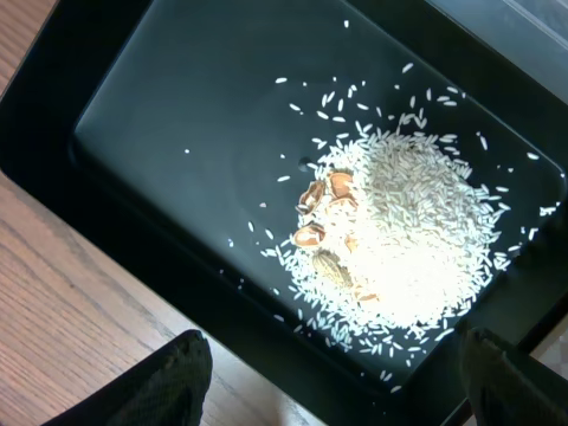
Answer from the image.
alignment offset from the gripper's centerline to the black tray at <88, 143> ... 146 millimetres left and 10 millimetres up
forward TCP travel left to the black tray at <88, 143> ... 152 millimetres
